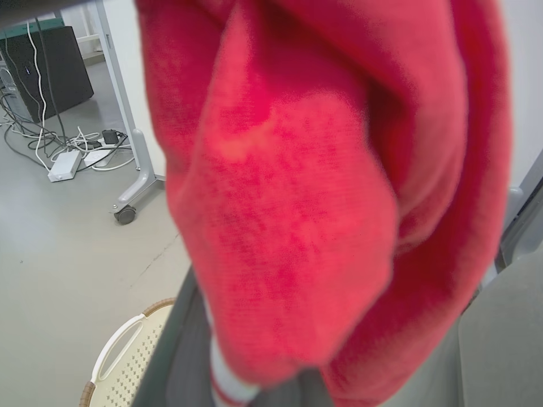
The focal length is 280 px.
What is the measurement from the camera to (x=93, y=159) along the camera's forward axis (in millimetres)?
1110

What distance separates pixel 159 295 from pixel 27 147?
4.084 feet

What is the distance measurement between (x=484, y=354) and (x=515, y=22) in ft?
1.64

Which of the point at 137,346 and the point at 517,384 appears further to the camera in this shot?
the point at 137,346

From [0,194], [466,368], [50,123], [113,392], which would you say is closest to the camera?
[113,392]

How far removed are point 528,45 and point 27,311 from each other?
113.0 centimetres

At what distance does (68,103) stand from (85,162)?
963 millimetres

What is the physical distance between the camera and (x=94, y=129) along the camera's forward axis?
4.759 feet

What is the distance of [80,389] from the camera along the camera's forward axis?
0.47 meters

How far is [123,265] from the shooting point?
0.70 meters

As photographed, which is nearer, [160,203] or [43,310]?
[43,310]

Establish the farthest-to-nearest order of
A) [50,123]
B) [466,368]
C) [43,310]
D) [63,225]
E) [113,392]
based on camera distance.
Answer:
[50,123] > [63,225] > [43,310] > [466,368] > [113,392]

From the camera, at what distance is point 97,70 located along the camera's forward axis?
2428mm

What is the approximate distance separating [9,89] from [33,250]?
1186 mm

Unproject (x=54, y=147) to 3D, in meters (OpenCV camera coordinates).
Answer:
(-1.080, -0.281, 1.225)

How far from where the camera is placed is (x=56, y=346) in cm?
52.4

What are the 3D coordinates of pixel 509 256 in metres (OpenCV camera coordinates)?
(0.542, 0.121, 0.681)

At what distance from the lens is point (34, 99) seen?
1.33 m

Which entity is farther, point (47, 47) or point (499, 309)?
point (47, 47)

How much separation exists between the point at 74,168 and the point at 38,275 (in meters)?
0.56

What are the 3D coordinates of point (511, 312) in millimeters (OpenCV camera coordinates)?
(302, 138, 373)

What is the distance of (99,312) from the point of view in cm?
59.3

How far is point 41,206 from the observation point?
878 mm
